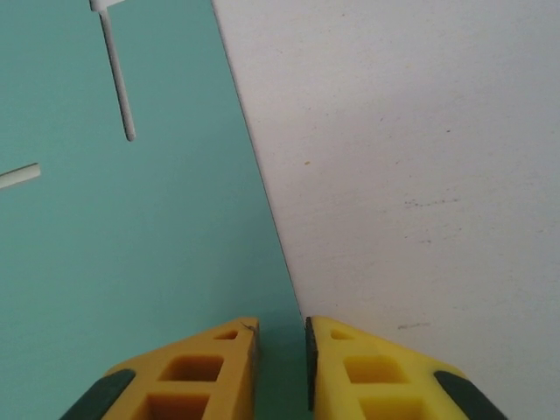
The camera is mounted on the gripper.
For this image, determine the depth of the spot at (255, 330). (Unit: meters)
=> About 0.089 m.
Camera-to-spot at (472, 30) range, in meters?
=> About 0.097 m.
I need to know: is the spot at (213, 222) over 0.21 m from the camera? Yes or no?
=> No.
Depth to the spot at (502, 74), please. (Unit: meters)
=> About 0.094 m.
distance from camera to the spot at (128, 353), in meters?
=> About 0.102 m.
Quick one: depth of the spot at (428, 222), in meters?
=> About 0.093 m.
